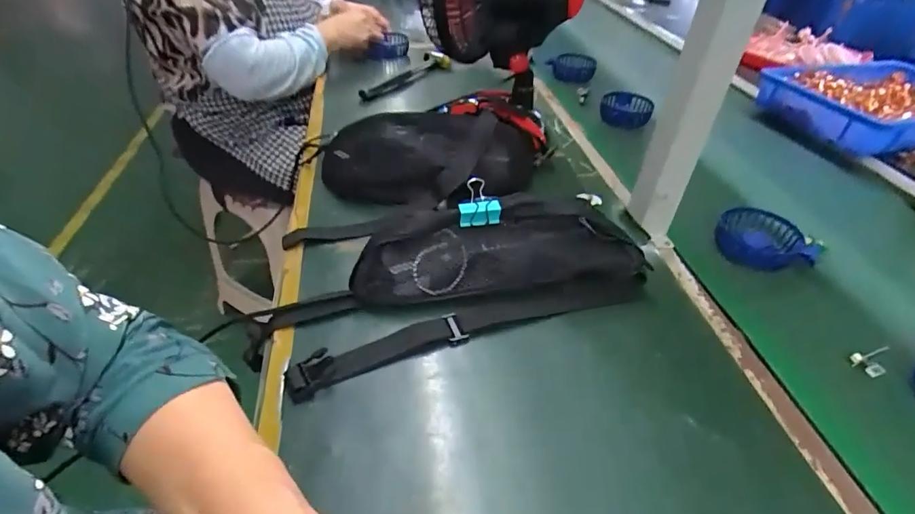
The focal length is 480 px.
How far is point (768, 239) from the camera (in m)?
0.543
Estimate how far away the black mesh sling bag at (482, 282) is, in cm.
46.6
